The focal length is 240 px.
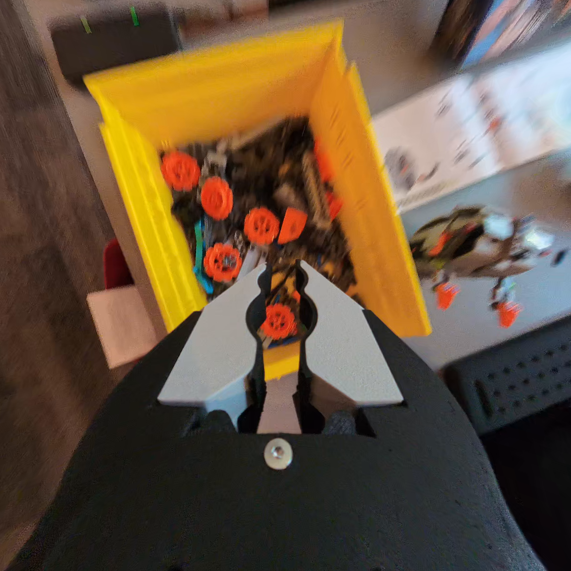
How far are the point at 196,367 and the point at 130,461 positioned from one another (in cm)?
2.6

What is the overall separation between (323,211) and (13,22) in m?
1.519

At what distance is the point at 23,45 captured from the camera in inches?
35.41

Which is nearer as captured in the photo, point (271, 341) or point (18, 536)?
point (271, 341)

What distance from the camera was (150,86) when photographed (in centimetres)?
20.0

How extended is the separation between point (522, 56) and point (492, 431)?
508mm

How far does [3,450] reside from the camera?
94.1 centimetres

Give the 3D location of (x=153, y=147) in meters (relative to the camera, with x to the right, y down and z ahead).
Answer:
(-0.146, -0.152, 0.264)

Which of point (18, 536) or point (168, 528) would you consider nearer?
point (168, 528)

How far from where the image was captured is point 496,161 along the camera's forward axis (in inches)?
12.64

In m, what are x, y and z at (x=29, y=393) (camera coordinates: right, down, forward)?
(-1.003, 0.421, 0.942)

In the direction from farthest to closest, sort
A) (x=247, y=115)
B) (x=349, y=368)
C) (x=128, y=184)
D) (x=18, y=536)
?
(x=18, y=536) → (x=247, y=115) → (x=128, y=184) → (x=349, y=368)

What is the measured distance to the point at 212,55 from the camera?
0.636 feet

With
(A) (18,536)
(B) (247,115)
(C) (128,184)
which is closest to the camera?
(C) (128,184)

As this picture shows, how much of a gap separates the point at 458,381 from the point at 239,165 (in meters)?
0.385

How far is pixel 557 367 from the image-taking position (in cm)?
32.0

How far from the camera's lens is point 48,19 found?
0.896ft

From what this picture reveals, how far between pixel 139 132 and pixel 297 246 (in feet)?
0.655

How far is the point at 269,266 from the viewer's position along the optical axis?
0.449 ft

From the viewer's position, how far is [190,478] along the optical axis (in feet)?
0.153

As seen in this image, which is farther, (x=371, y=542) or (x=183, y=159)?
(x=183, y=159)

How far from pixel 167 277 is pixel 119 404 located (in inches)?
6.53

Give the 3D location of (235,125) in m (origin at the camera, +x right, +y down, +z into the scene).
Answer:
(-0.057, -0.182, 0.272)
